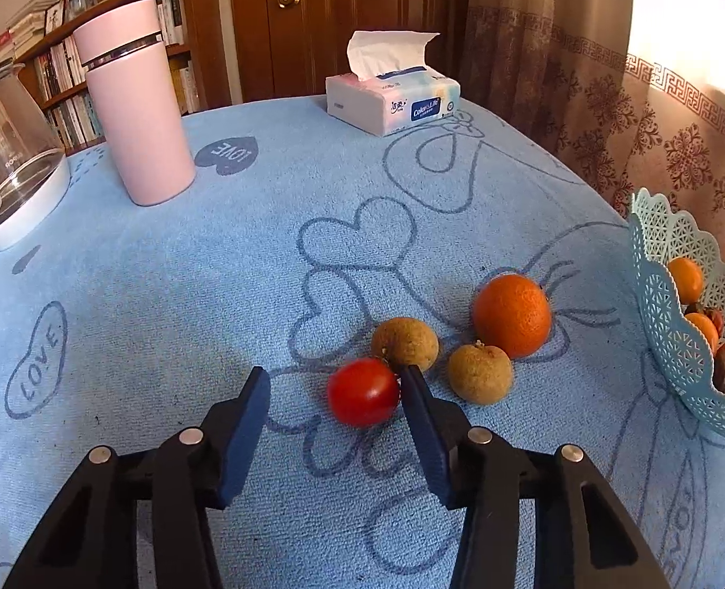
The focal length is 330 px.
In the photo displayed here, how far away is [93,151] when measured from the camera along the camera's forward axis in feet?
0.92

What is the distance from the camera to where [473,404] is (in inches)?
5.16

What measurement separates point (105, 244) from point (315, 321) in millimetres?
170

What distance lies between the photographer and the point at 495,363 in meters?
0.12

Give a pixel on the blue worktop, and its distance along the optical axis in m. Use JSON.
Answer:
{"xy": [180, 280], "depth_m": 0.163}

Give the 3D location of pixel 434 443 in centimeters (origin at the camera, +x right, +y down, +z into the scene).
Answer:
(2.0, 3.9, 7.8)

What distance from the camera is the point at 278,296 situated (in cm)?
16.1

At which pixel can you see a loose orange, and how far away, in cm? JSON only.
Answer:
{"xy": [512, 314], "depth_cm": 12.6}

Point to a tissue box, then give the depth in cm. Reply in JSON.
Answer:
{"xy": [391, 99], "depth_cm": 26.0}

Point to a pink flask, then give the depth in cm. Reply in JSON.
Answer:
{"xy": [135, 105], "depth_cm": 15.3}

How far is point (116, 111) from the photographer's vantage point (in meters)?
0.15

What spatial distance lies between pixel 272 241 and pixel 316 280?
41 mm

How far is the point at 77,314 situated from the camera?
141 millimetres

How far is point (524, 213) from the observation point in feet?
0.72

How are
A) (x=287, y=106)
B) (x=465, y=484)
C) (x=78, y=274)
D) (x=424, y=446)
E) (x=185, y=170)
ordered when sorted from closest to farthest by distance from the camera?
(x=465, y=484) → (x=424, y=446) → (x=78, y=274) → (x=185, y=170) → (x=287, y=106)

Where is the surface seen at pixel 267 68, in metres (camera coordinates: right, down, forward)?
(-0.322, -0.807, 0.920)

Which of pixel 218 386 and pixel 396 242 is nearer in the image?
pixel 218 386

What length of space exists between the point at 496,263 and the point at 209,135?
302 millimetres

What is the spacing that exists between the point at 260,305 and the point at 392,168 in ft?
0.51

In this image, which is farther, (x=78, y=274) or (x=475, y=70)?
(x=475, y=70)

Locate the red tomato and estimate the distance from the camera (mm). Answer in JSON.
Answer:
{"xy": [363, 390], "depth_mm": 112}

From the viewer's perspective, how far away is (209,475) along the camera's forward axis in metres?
0.06
